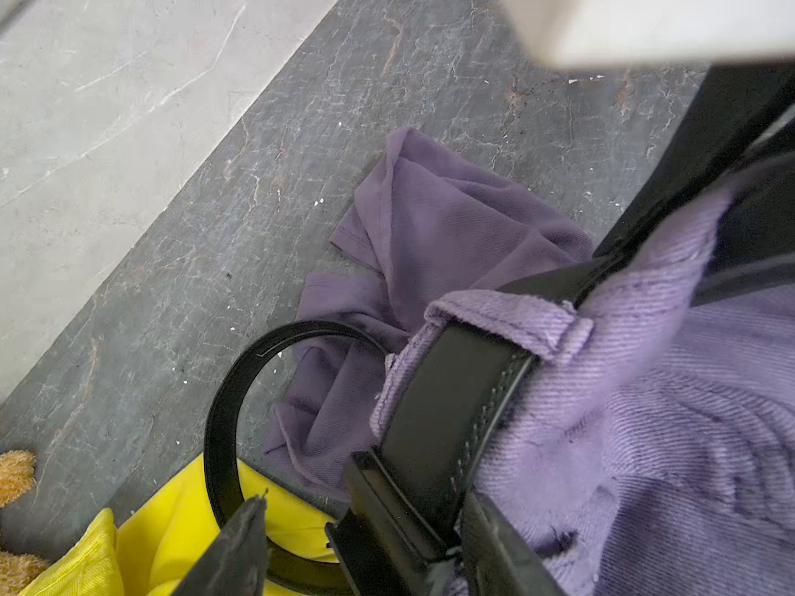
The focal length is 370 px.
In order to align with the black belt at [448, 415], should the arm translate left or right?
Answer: Right.
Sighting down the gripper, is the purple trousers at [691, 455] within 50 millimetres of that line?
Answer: No.
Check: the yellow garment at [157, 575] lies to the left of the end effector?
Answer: Yes.
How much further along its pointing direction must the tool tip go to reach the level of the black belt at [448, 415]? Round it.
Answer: 1 centimetre.
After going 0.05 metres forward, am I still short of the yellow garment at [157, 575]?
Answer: Yes.
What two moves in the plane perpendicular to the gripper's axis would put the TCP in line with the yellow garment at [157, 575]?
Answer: Shift 170 millimetres left and 230 millimetres down.
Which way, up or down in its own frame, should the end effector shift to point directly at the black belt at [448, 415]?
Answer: You'd move up.
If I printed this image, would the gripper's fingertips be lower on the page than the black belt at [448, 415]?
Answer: Yes.
